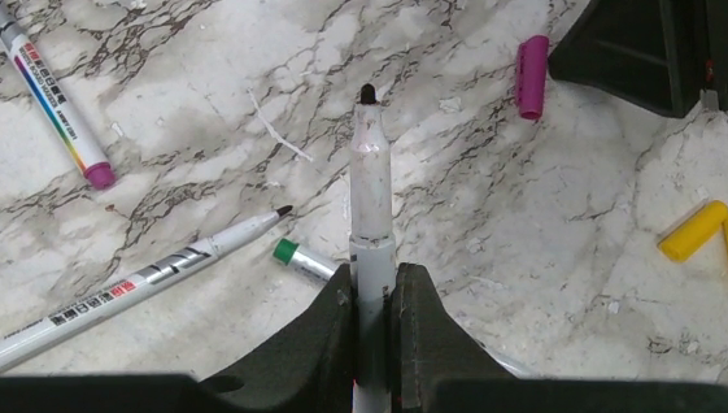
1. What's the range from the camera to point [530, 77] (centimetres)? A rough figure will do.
That's 27 centimetres.
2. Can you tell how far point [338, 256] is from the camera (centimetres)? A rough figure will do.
Approximately 24 centimetres.
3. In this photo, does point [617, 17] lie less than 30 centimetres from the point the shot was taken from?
yes
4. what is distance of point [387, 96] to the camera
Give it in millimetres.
Roughly 263 millimetres from the viewpoint.
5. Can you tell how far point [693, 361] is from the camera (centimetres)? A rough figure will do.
Roughly 26 centimetres from the viewpoint.
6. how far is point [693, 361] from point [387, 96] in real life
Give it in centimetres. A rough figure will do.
It comes to 19 centimetres.
